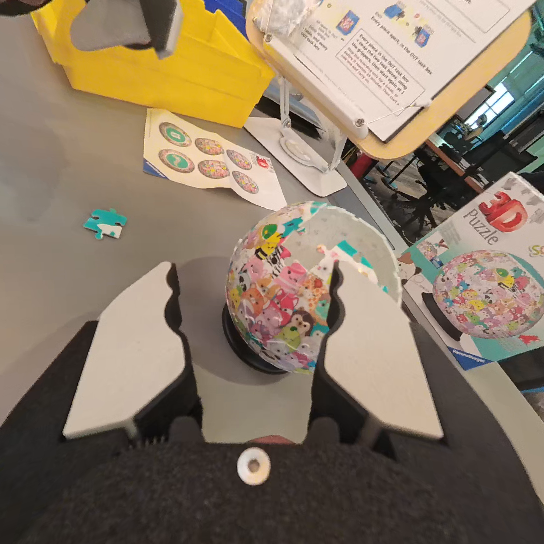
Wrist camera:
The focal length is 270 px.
distance camera the surface at (202, 138)
=> 406 mm.
Depth of the surface at (17, 196) from the viewer?
=> 205 mm.
Which is closest to the camera between the surface at (440, 71) and the surface at (58, 418)?
=> The surface at (58, 418).
How far from the surface at (58, 418) is the surface at (10, 241)?
=> 196 mm.
From where the camera sits, does the surface at (10, 241) lie nearer than the surface at (446, 351)?
=> Yes.
